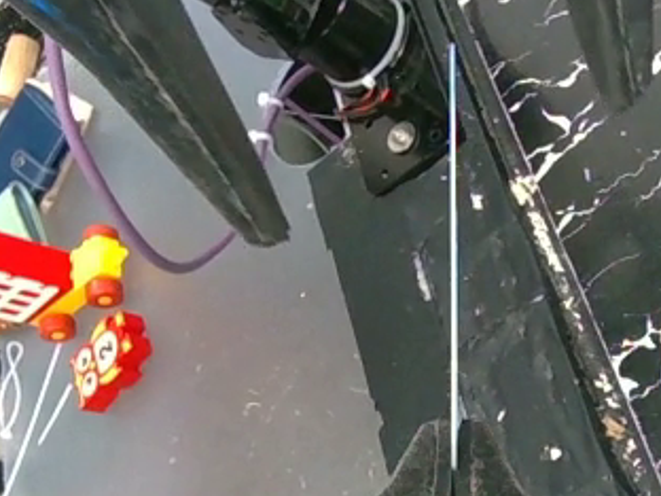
Tell me which of point [255, 266] and point [594, 439] is more distant from the lens.
Point [255, 266]
Tell me which of point [445, 32] and point [613, 151] is more distant from the lens.
Point [445, 32]
Tell me which of point [268, 96] and point [645, 310] is more distant from the lens.
Point [268, 96]
In this picture, how far from the camera is point [253, 204]?
128 mm
What's the as-the-crow-flies distance from point [268, 96] to point [255, 266]?
125 mm
